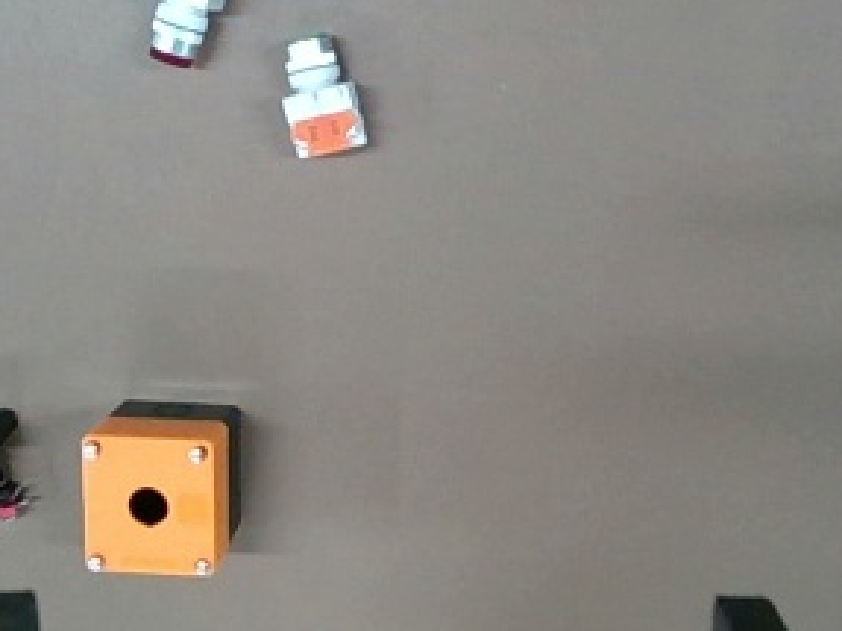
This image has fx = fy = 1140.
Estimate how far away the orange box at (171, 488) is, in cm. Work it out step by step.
Real size ≈ 8.1 cm
Opposite edges: (83, 488), (236, 488)
Apparent size = 236 - 83 = 153 px
Distance from the camera = focal length · real size / apparent size = 1140 · 8.1 / 153 = 60.4 cm
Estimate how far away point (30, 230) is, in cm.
64.9
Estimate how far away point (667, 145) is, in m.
0.625
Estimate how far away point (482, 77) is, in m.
0.624
